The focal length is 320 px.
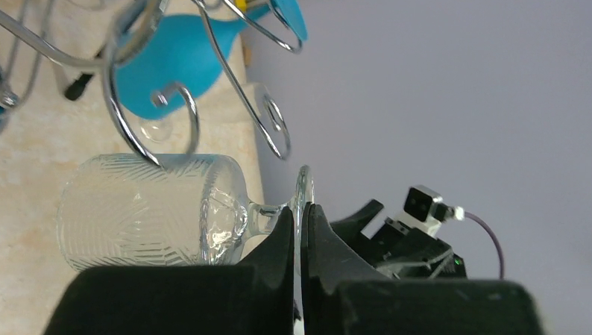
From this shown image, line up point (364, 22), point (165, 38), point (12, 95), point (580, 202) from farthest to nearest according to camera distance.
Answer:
point (364, 22) → point (580, 202) → point (12, 95) → point (165, 38)

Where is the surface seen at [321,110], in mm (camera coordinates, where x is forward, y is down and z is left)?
(878, -154, -71)

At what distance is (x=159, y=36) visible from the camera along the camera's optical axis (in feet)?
0.926

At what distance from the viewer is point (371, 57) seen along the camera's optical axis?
0.817m

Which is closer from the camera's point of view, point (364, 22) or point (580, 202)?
point (580, 202)

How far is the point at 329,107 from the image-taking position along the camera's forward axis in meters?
0.870

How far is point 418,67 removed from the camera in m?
0.774

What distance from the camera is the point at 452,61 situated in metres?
0.744

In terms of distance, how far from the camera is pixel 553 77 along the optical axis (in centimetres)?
66.5

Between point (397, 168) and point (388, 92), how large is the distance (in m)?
0.193

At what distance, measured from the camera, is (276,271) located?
0.251 ft

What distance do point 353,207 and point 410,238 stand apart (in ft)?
1.463

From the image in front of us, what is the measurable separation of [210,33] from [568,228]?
0.806m

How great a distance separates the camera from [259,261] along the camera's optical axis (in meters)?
0.083

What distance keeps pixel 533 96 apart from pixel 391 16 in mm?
373

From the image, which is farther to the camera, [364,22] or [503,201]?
[364,22]

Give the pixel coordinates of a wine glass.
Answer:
[147, 214]

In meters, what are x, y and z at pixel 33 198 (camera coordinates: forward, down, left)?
(0.377, 0.035, 0.304)
